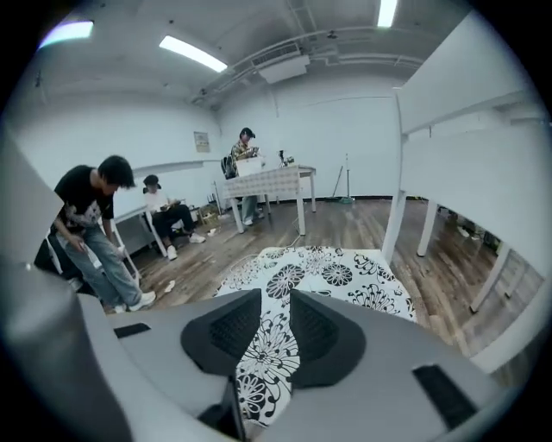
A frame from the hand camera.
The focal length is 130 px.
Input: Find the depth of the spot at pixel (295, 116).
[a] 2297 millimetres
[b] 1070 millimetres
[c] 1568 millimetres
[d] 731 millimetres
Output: [a]
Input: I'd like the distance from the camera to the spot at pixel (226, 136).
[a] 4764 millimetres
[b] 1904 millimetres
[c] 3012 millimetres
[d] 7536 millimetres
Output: [c]
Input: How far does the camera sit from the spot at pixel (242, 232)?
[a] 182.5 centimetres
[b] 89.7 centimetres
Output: [a]
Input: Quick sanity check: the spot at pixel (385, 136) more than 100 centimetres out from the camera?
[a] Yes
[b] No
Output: [a]
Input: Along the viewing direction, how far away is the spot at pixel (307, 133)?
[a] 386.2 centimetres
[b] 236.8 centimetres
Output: [b]
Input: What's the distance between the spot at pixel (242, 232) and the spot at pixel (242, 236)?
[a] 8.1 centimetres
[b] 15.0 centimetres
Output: [b]
